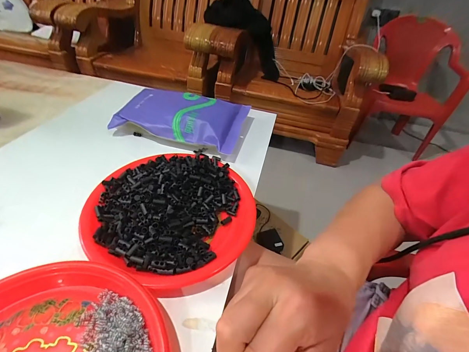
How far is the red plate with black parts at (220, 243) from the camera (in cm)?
39.7
